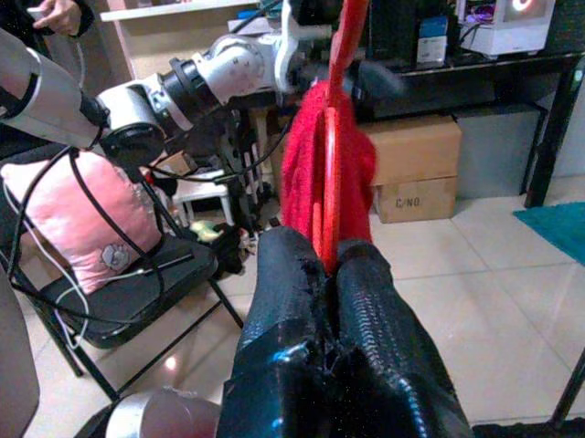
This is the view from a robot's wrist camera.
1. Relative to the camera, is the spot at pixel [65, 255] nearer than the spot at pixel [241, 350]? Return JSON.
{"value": false}
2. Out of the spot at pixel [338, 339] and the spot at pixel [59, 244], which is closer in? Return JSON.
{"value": "spot at pixel [338, 339]"}
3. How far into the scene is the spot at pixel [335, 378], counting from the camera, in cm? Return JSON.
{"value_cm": 6.2}
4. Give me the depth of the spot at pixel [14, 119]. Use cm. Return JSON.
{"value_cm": 30.4}
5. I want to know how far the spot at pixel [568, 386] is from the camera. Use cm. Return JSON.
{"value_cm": 78.3}
